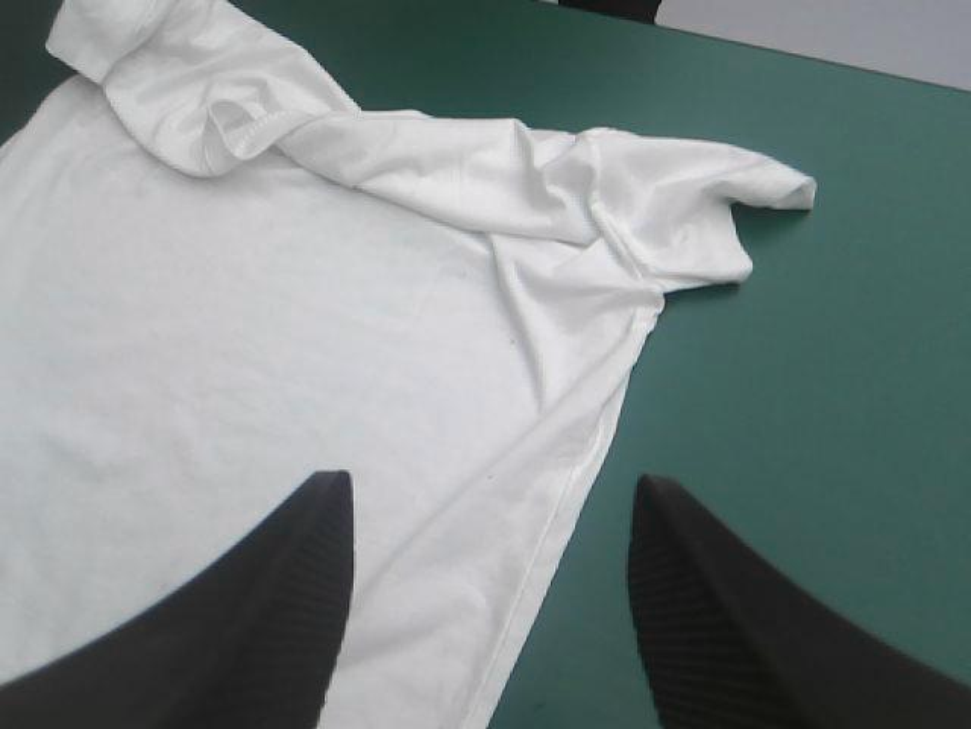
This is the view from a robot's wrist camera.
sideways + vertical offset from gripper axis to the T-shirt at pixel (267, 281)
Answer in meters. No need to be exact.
Left: 0.15 m / down: 0.08 m.
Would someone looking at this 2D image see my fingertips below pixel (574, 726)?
No.
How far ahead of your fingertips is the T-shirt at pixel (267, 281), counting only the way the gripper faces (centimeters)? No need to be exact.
~40 cm.
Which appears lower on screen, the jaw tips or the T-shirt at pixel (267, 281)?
The jaw tips.
